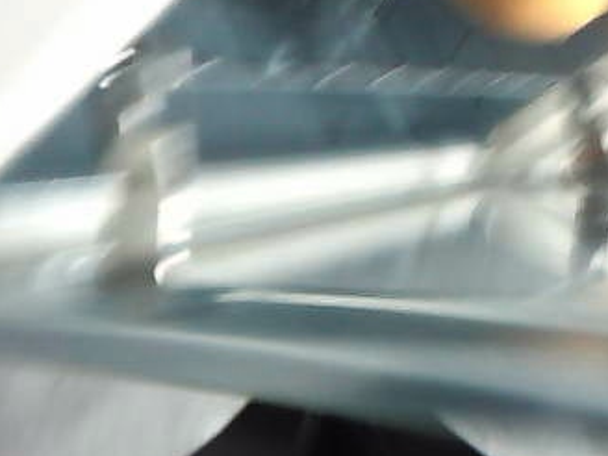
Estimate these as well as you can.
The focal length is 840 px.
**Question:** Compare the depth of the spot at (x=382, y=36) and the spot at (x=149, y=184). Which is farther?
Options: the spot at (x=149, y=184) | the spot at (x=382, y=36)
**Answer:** the spot at (x=382, y=36)

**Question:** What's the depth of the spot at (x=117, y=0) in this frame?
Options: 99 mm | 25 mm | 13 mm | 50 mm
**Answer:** 99 mm

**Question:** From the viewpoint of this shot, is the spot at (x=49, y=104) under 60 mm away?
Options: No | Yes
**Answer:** No

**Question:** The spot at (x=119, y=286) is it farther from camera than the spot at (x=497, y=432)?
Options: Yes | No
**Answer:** Yes

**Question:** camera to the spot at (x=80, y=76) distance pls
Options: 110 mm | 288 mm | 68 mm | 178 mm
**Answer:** 110 mm

